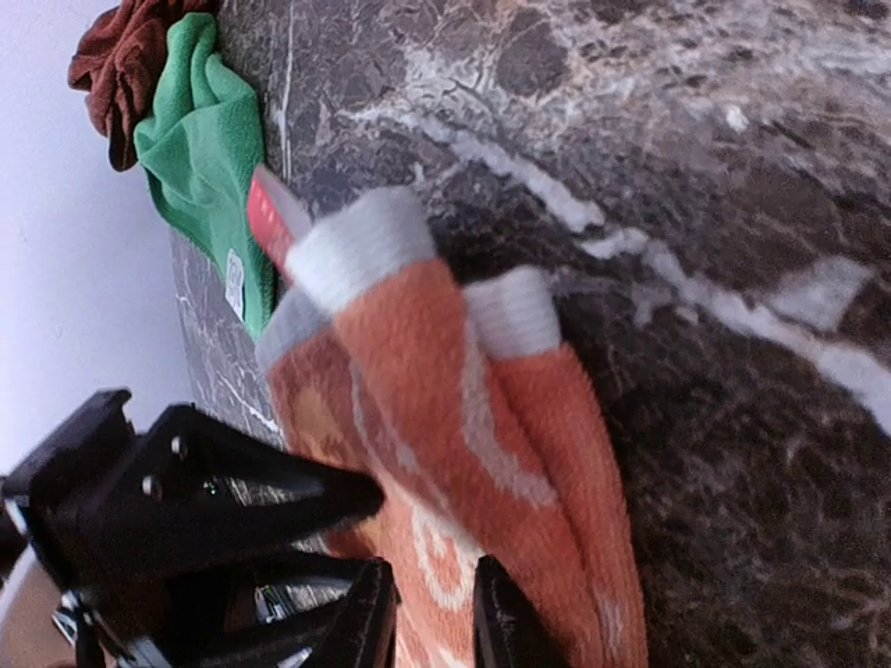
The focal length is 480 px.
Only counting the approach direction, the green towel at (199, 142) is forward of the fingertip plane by one hundred sixty-seven millimetres.
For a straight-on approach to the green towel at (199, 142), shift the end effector one hundred eighteen millimetres to the left and eighty-five millimetres up.
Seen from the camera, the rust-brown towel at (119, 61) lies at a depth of two hundred twenty-three millimetres.
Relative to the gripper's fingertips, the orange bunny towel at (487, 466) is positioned eight millimetres to the right, thirty-eight millimetres up and six millimetres back.
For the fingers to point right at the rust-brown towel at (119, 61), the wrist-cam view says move up.
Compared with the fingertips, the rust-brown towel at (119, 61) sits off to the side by two hundred millimetres to the left.
